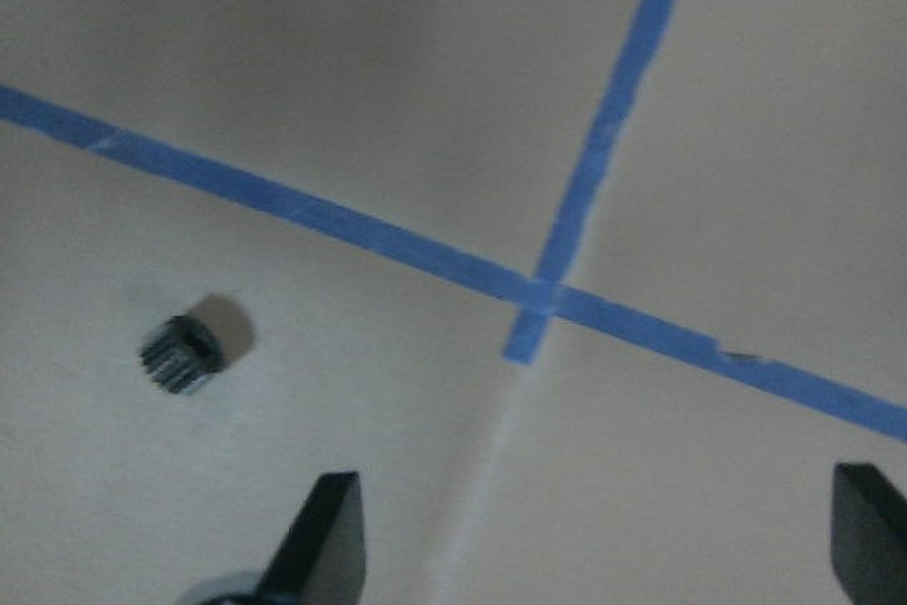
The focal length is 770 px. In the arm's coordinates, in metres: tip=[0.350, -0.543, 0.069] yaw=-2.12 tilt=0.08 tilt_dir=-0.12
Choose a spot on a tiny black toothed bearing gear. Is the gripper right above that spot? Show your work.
Tiny black toothed bearing gear: at (183, 356)
Where the gripper would land: (583, 388)
Error right in the image ≈ -0.121 m
Error up in the image ≈ 0.012 m
Image right, in the arm's axes = (cos(yaw), sin(yaw)) = (cos(-2.12), sin(-2.12)) = (-0.522, -0.853)
Image up, in the arm's axes = (-sin(yaw), cos(yaw)) = (0.853, -0.522)
Move = error right × image right + error up × image up = -0.121 × (-0.522, -0.853) + 0.012 × (0.853, -0.522) = (0.073, 0.097) m
New position = tip + move = (0.350, -0.543) + (0.073, 0.097) = (0.423, -0.446) m
Distance to move = √(0.073² + 0.097²) = 0.121 m
Lined up (within 0.02 m)? 0.121 ≥ 0.02, so no
